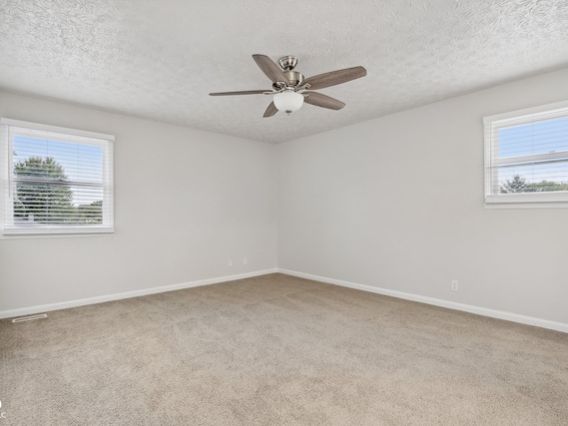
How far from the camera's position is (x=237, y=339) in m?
2.96

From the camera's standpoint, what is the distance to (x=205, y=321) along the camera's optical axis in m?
3.45

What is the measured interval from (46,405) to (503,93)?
4935mm

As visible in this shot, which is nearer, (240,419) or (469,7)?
(240,419)

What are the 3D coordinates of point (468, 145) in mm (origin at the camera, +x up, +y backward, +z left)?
(811, -3751, -2208)

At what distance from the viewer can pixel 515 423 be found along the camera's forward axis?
181 centimetres

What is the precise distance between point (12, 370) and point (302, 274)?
167 inches

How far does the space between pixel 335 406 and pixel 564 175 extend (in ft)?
10.4

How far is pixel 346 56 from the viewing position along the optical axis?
2777 mm

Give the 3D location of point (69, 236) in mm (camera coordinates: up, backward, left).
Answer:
(-308, -3932, 2747)

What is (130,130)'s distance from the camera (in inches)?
175

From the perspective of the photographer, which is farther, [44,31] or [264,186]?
[264,186]

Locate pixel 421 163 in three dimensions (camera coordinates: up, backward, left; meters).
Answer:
(0.67, -4.18, -1.84)

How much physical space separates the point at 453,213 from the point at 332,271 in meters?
2.14

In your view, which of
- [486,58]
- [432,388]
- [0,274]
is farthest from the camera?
[0,274]

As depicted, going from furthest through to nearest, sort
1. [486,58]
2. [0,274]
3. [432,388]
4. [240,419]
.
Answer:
[0,274]
[486,58]
[432,388]
[240,419]

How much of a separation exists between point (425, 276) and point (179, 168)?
3.96m

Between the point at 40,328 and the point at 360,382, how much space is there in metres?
3.22

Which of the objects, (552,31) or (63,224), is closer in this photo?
(552,31)

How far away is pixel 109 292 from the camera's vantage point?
423cm

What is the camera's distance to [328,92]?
3.58m

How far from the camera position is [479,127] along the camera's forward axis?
3.66 metres

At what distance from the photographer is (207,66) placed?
2.93m
